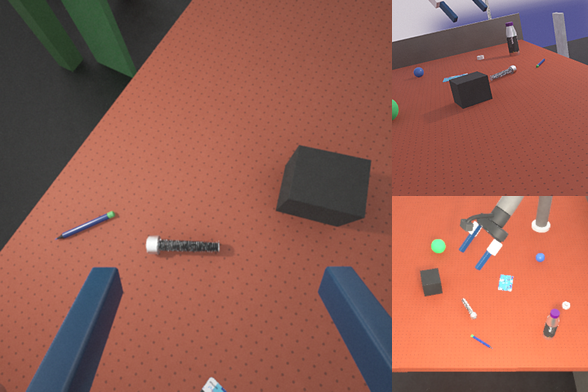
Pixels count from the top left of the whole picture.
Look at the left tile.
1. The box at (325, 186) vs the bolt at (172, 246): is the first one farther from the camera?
nope
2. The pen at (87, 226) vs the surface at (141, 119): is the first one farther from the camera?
nope
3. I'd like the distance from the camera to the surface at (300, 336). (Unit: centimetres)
The surface at (300, 336) sits about 28.8 centimetres away.
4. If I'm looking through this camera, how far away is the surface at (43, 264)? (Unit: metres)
0.341 metres, roughly.
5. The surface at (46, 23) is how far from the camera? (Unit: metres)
1.297 metres from the camera.
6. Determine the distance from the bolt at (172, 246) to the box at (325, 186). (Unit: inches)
That's roughly 7.9 inches.
